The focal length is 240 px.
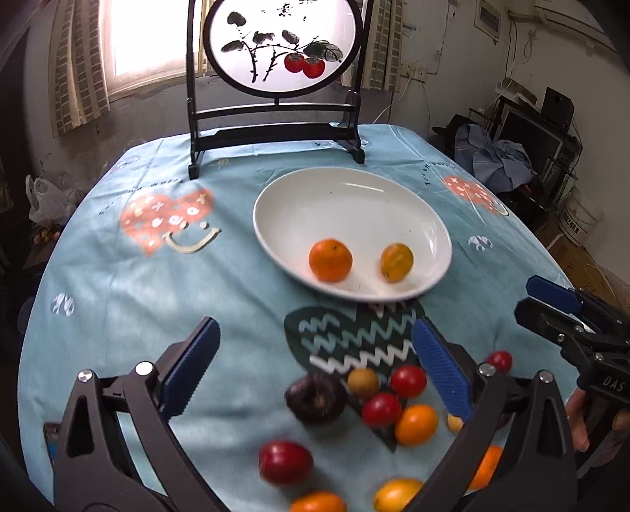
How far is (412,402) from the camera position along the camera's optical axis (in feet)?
0.565

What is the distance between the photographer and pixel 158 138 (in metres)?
0.849

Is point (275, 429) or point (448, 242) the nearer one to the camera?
point (275, 429)

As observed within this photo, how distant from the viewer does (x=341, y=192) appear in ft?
1.244

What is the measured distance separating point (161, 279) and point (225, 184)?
0.196m

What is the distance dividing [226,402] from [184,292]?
4.84 inches

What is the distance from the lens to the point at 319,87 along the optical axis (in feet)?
1.319

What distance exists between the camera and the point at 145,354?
6.79 inches

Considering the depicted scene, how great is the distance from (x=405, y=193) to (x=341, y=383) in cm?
30.3

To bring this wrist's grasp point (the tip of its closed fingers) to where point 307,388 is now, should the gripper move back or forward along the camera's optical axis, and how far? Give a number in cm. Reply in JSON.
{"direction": "forward", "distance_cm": 3.1}

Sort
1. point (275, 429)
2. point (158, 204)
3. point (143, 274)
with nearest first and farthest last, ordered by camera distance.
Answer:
1. point (275, 429)
2. point (143, 274)
3. point (158, 204)

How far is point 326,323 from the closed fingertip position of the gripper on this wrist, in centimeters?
10.3

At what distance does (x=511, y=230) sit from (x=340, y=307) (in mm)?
395

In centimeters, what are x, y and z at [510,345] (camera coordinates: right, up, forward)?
(23.4, -11.4, 20.1)

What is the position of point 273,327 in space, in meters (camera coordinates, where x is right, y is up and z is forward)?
(-0.039, -0.072, 0.216)

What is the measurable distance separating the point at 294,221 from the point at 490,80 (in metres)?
1.679

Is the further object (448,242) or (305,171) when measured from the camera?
(305,171)

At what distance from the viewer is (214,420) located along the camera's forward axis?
0.148 m

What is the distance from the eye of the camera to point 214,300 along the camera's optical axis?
22.7 centimetres

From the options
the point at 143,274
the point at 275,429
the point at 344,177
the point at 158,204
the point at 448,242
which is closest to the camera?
the point at 275,429

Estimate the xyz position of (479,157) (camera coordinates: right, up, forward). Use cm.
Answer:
(78.2, 43.8, 89.3)

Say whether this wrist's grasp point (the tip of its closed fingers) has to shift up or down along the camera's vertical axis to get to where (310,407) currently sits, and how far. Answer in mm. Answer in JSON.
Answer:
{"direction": "down", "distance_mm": 81}

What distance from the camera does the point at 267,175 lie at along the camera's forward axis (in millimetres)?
396

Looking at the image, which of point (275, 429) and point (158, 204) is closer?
point (275, 429)

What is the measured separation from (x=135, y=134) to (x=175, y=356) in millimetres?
1198

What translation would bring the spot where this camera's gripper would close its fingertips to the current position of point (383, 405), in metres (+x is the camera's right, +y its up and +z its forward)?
(0.052, -0.083, 0.020)

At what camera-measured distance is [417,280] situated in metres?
0.259
